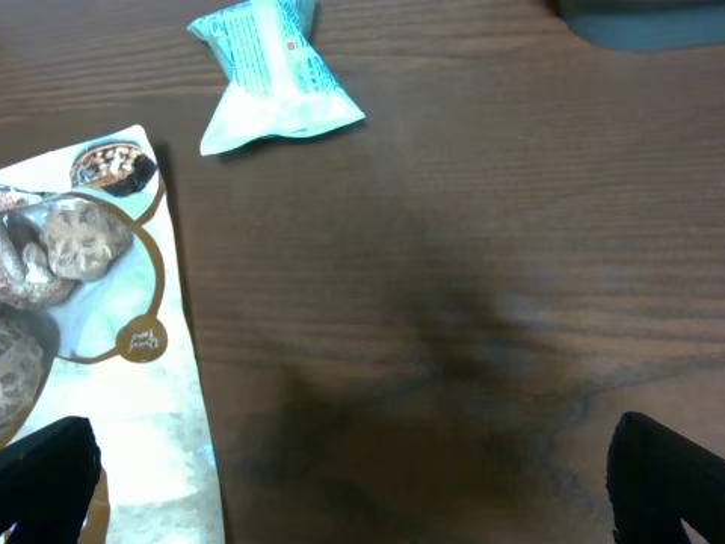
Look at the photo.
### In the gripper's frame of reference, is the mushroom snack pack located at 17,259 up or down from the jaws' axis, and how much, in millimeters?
down by 20 millimetres

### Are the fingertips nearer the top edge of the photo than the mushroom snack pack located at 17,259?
no

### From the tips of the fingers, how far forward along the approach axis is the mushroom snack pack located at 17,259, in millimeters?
132 millimetres

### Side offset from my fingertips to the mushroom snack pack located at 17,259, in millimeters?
left by 142 millimetres

